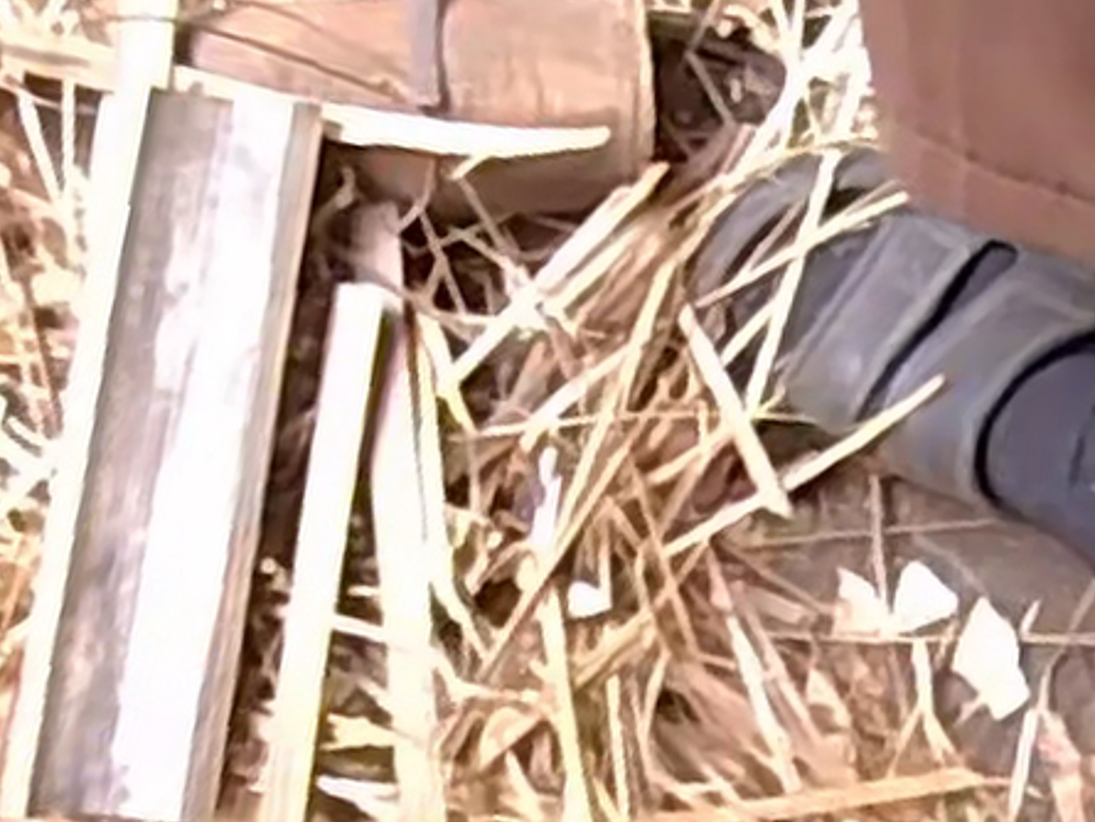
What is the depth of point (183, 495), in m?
0.559
